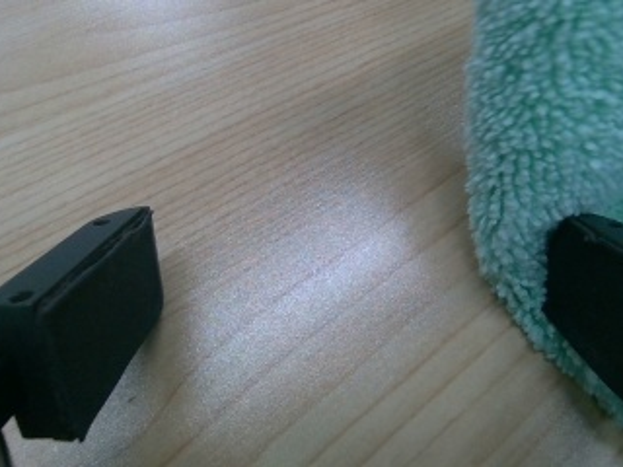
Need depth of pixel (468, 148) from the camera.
9.2 centimeters
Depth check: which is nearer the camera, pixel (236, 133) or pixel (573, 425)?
pixel (573, 425)
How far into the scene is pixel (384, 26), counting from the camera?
13.6 centimeters
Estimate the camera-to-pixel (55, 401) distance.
6.2 centimeters
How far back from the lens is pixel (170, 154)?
11.6 centimeters
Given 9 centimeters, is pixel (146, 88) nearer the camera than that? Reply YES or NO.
NO
